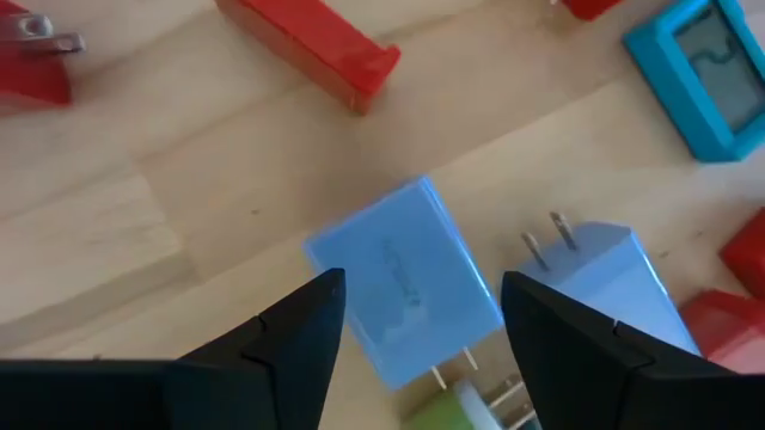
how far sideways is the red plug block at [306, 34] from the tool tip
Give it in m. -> 0.032 meters left.
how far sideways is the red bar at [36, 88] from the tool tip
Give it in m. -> 0.112 meters left.
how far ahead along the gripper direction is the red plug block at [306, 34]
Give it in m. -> 0.019 meters.
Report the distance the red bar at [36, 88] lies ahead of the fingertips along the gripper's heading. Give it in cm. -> 2.1 centimeters.
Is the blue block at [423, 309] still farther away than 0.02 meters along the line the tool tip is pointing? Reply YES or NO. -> NO.
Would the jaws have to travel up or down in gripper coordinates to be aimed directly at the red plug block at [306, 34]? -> Up.
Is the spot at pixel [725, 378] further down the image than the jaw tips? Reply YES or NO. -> YES.
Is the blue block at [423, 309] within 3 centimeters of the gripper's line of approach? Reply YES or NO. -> YES.
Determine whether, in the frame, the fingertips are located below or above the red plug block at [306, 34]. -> Below.
